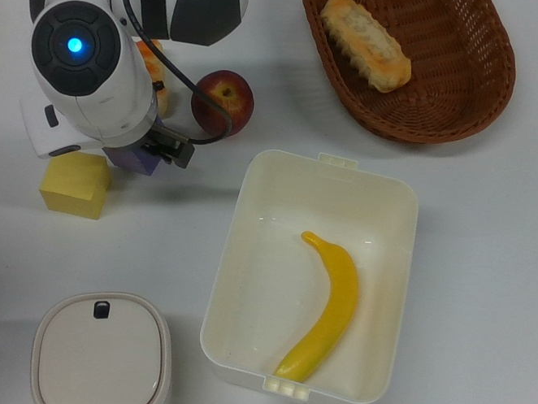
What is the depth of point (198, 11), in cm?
60.1
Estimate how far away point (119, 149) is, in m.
0.761
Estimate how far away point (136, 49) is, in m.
0.588
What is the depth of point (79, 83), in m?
0.554
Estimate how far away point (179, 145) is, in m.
0.788
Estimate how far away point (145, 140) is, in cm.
76.2
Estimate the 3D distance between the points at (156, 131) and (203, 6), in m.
0.211
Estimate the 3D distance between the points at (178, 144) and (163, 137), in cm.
1.8
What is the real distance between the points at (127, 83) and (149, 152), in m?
0.244
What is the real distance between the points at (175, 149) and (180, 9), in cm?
21.5
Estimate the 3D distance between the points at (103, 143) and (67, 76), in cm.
15.7
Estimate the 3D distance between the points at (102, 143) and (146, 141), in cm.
7.5
